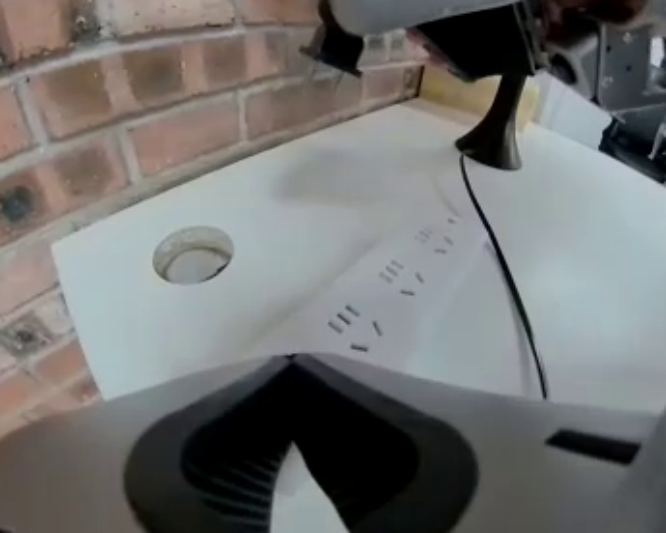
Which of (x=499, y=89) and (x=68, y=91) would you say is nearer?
(x=68, y=91)

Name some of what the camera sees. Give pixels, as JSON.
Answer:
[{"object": "power strip", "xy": [419, 280]}]

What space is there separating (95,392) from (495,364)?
1.409 ft

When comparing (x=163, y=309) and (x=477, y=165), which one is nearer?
(x=163, y=309)

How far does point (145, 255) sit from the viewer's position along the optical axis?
0.597 ft

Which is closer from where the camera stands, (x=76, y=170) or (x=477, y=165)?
(x=76, y=170)

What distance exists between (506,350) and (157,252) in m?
0.24

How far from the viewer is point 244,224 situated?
21.8 centimetres

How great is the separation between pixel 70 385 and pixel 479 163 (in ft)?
1.88

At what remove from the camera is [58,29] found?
94mm

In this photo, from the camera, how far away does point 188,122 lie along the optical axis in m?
0.22

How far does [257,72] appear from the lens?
0.789ft

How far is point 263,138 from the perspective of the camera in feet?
0.98

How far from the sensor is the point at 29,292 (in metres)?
0.17

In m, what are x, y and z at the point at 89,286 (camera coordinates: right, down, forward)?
(-0.160, 0.020, 0.155)

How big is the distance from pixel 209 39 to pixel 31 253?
0.775ft

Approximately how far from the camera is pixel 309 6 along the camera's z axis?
9.32 inches

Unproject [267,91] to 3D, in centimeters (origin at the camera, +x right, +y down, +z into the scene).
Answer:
(-6.5, -18.4, 26.5)
